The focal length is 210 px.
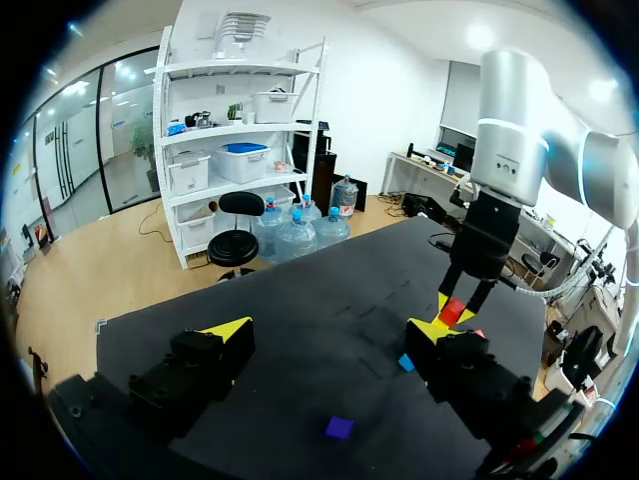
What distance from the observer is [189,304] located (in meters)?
0.347

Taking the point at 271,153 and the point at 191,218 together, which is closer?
the point at 191,218

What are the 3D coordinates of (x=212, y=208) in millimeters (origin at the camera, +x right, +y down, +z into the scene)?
(-791, -244, 1257)

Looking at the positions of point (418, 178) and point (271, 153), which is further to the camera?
point (418, 178)

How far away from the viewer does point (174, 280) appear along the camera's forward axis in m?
1.251

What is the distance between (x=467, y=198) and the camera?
2267mm

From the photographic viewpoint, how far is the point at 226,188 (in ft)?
4.123

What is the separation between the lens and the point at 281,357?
304mm

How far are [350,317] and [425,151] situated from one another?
3156 mm

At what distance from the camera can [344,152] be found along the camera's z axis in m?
2.193

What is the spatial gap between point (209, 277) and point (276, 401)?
137.0cm

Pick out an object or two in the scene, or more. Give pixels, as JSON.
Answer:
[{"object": "purple cube", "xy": [339, 427]}]

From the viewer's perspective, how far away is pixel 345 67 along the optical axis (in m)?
1.574

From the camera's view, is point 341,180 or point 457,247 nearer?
point 457,247

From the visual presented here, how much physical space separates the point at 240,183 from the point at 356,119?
1499 millimetres

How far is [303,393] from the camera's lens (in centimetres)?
25.8

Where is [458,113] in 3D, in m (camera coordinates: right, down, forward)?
(1.853, -1.867, 2.138)

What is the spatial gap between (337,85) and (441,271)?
79.89 inches
